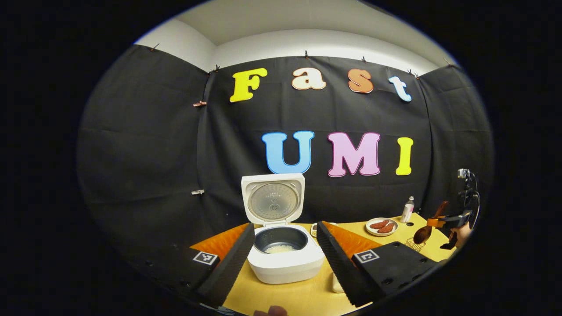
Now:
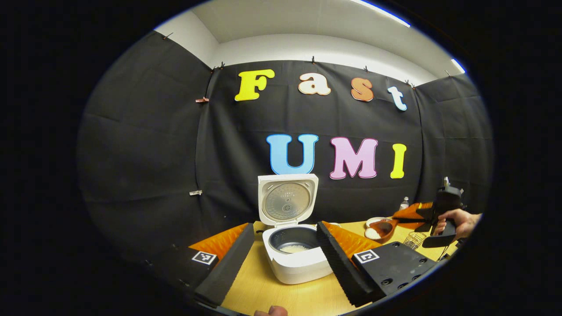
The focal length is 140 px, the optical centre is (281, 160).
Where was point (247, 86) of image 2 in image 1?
[241, 86]
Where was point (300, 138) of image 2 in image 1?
[295, 135]
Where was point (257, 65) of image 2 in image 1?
[250, 65]
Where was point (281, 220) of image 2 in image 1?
[269, 220]
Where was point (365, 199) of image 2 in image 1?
[367, 197]
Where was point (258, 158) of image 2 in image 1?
[256, 157]
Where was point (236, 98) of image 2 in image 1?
[231, 99]
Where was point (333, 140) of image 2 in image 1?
[330, 136]
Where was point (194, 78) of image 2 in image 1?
[190, 84]
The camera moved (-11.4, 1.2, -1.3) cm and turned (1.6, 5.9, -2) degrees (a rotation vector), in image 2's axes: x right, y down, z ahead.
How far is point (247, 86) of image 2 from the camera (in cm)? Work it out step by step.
Match in image 1: (241, 86)
Lens distortion: too large to triangulate
Depth ≈ 89.6 cm
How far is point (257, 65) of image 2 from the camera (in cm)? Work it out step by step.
Match in image 1: (250, 65)
Lens distortion: too large to triangulate
Depth ≈ 89.5 cm
